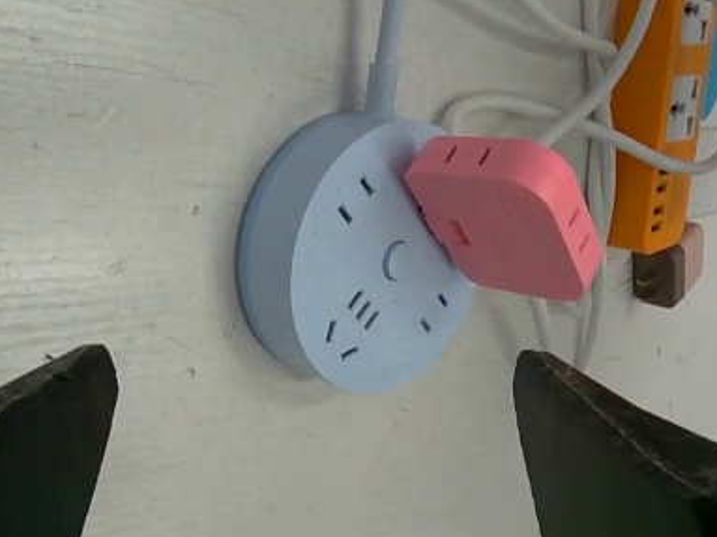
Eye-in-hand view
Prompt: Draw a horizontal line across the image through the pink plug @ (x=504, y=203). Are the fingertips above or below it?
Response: Below.

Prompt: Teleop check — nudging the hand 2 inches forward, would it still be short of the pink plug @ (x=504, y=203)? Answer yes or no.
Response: Yes.

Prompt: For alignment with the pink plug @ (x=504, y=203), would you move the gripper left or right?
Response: Right.

